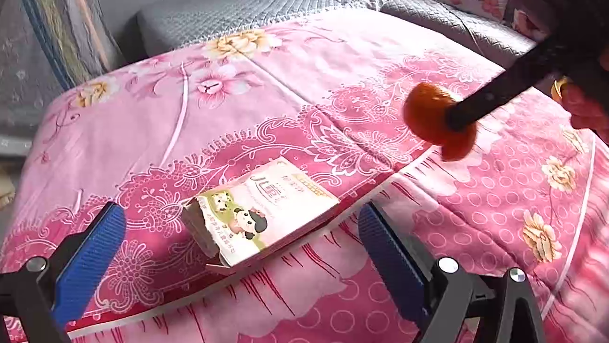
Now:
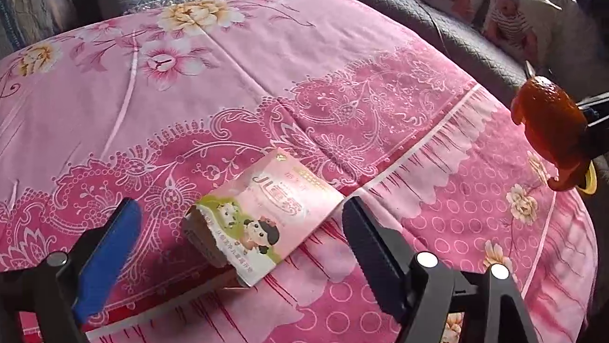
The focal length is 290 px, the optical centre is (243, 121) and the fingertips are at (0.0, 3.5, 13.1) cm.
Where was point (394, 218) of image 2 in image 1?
[429, 197]
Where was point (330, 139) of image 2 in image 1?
[366, 135]
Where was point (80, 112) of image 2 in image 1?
[139, 131]
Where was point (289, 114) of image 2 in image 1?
[327, 118]
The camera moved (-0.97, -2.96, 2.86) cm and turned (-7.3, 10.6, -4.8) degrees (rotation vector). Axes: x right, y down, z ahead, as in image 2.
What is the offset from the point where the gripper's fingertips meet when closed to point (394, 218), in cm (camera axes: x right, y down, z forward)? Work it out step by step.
Match in image 1: (429, 197)
Lens distortion: noticeable, but triangulation still works here
With the camera's turn undone = (429, 197) rotated by (7.3, -10.6, 4.8) degrees = (352, 165)
Parallax in y = 165 − 218 = -53 px
Pixels from centre = 165 − 121 = 44 px
Depth = (focal length × move down − pixels from centre × move ahead) / parallax = (290 × (-2.96) − 44 × 2.86) / (-53) = (-858.4 − 125.84) / (-53) = -984.24 / (-53) = 18.6 cm
Right of the camera ≈ 11.2 cm
Down from the camera ≈ 7.3 cm
From the fingertips = (right, down, depth) − fingertips = (11.2, 7.3, 18.6) − (0.0, 3.5, 13.1) = (11.2, 3.8, 5.5) cm
Between the fingers? no
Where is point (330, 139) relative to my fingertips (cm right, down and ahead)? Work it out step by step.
Match in image 1: (366, 135)
Lens distortion: small
With the camera's turn undone = (366, 135) rotated by (7.3, -10.6, 4.8) degrees = (307, 106)
Parallax in y = 106 − 139 = -33 px
Pixels from centre = 106 − 121 = -15 px
Depth = (focal length × move down − pixels from centre × move ahead) / parallax = (290 × (-2.96) − (-15) × 2.86) / (-33) = (-858.4 − (-42.9)) / (-33) = -815.5 / (-33) = 24.7 cm
Right of the camera ≈ 7.7 cm
Down from the camera ≈ 1.6 cm
From the fingertips = (right, down, depth) − fingertips = (7.7, 1.6, 24.7) − (0.0, 3.5, 13.1) = (7.7, -1.9, 11.6) cm
Between the fingers? no
